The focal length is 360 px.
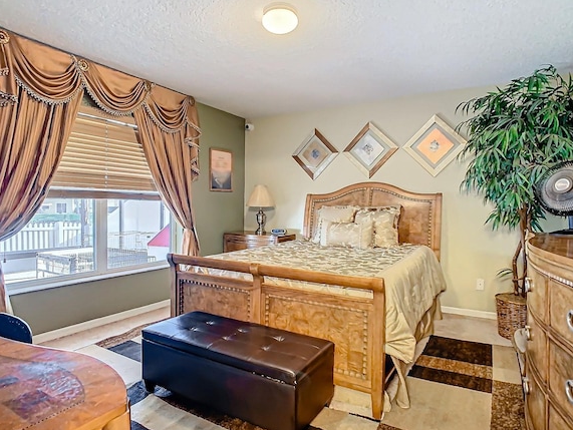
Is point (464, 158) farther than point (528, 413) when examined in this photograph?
Yes

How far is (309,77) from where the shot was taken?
3528 millimetres

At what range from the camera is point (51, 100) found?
2825 mm

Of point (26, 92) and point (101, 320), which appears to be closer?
point (26, 92)

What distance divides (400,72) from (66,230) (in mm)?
3497

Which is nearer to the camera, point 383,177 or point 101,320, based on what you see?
point 101,320

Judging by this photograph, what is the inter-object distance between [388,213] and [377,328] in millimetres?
2106

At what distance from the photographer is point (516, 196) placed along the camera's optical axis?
10.1ft

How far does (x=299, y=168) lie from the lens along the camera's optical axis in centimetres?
491

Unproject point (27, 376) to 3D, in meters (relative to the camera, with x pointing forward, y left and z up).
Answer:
(0.84, 0.61, -0.38)

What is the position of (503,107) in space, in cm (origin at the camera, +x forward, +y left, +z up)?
(319, -191, 95)

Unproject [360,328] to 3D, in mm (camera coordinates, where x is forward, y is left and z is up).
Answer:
(2079, -423, -647)

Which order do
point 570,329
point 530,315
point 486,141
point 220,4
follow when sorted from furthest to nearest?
point 486,141
point 220,4
point 530,315
point 570,329

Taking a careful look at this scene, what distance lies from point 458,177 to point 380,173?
0.84 m

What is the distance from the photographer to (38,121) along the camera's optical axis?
278 cm

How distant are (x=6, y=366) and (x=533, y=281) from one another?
1.94m

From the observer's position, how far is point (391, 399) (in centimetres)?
218

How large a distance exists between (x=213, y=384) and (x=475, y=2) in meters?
2.72

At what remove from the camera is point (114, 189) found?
3.57m

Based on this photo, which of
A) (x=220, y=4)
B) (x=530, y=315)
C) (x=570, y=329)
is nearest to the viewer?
(x=570, y=329)

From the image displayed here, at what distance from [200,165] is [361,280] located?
308cm

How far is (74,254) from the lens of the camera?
11.1ft

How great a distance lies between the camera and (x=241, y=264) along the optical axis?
96.3 inches
